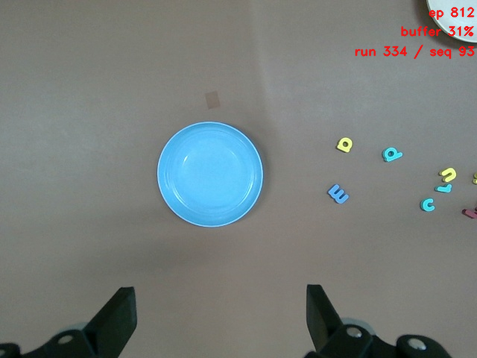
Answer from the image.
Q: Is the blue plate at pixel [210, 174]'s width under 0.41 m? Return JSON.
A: {"answer": true}
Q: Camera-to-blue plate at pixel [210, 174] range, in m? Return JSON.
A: {"answer_m": 0.560}
